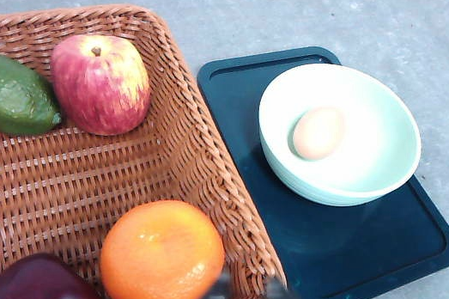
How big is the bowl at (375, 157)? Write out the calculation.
Actual size ≈ 13.7 cm
Edges: (260, 134), (419, 134)
Apparent size = 419 − 260 = 159 px
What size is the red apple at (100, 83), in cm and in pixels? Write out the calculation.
Actual size ≈ 7.5 cm
Edges: (100, 35), (100, 134)
Apparent size = 134 − 35 = 99 px
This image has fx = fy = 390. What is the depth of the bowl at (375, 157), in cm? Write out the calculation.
Distance from the camera = focal length × actual size ÷ apparent size = 390 × 13.7 ÷ 159 = 33.6 cm
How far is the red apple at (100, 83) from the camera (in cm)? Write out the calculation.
Distance from the camera = focal length × actual size ÷ apparent size = 390 × 7.5 ÷ 99 = 29.5 cm
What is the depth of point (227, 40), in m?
0.434
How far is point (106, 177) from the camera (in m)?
0.313
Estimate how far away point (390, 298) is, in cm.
31.9
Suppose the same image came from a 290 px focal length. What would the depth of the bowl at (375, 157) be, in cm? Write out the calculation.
Distance from the camera = focal length × actual size ÷ apparent size = 290 × 13.7 ÷ 159 = 25.0 cm
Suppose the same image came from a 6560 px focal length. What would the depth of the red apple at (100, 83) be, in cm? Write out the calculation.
Distance from the camera = focal length × actual size ÷ apparent size = 6560 × 7.5 ÷ 99 = 497.0 cm
